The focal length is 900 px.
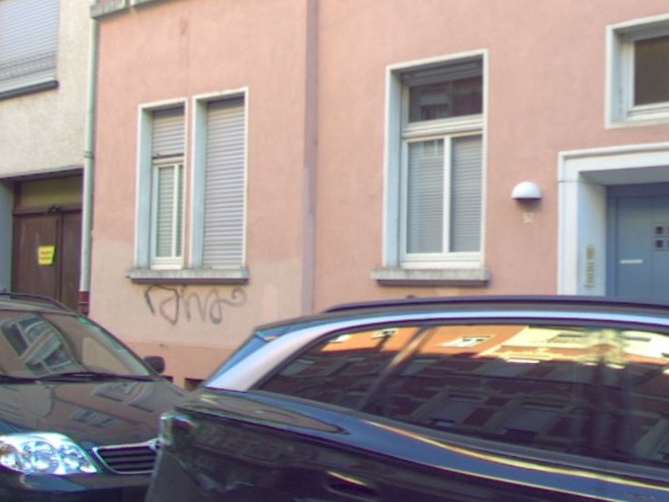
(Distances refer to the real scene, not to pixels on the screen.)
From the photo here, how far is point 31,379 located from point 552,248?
13.5 ft

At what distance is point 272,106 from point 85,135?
3574 mm

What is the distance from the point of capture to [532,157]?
755 cm

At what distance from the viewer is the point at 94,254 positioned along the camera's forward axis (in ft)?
38.5

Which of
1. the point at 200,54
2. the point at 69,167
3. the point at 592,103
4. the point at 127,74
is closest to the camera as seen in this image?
the point at 592,103

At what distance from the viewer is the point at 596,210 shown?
7.32m

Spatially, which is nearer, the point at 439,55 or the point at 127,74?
the point at 439,55

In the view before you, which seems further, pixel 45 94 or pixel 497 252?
pixel 45 94

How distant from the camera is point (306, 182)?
926cm

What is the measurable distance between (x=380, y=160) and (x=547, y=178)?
1894 millimetres

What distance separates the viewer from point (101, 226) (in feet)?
38.4

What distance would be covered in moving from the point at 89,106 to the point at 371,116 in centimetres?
484

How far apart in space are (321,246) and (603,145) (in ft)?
10.6

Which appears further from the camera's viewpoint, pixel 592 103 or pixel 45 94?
pixel 45 94

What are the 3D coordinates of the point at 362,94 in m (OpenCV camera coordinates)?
(0.30, -1.50, 8.95)

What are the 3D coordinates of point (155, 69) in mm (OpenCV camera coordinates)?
(-2072, -2088, 11038)

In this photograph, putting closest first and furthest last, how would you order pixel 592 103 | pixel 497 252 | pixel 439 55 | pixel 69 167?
1. pixel 592 103
2. pixel 497 252
3. pixel 439 55
4. pixel 69 167

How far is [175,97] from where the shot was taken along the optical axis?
1077 cm

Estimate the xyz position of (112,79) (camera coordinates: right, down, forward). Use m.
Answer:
(-2.71, -2.08, 11.71)

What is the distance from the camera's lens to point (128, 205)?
11312 millimetres

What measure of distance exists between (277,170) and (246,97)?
3.05ft

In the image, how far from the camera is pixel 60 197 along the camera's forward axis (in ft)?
43.9

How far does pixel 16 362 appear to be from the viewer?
264 inches
